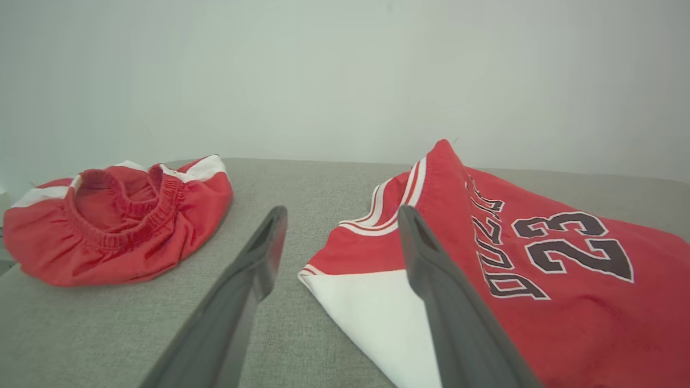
Q: In this picture, how far from the camera is the point at (x=137, y=137)? Give it in m. No need to be exact.
A: ~0.60 meters
Q: How far apart, point to point, are the point at (x=573, y=188) and the point at (x=275, y=9)? Give it in m. No need to be exact.
A: ~0.59 meters
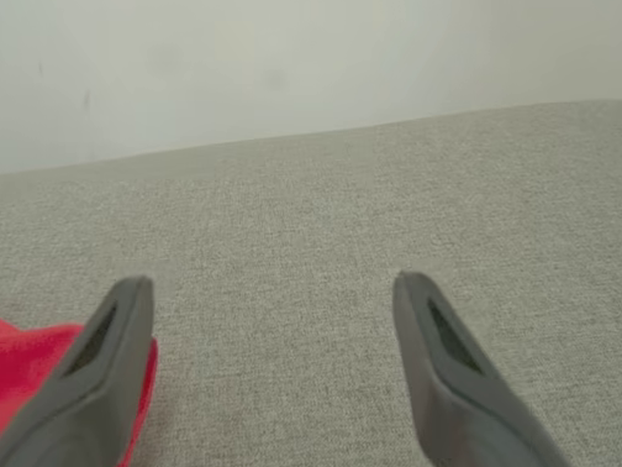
Q: In this picture, how far from the camera is the point at (x=264, y=204)? Give it in m. No need to be exact.
A: ~0.33 meters
Q: How far apart, point to point, are the point at (x=525, y=350) and the point at (x=161, y=45)? Give it in m. No need to be exact.
A: ~0.44 meters
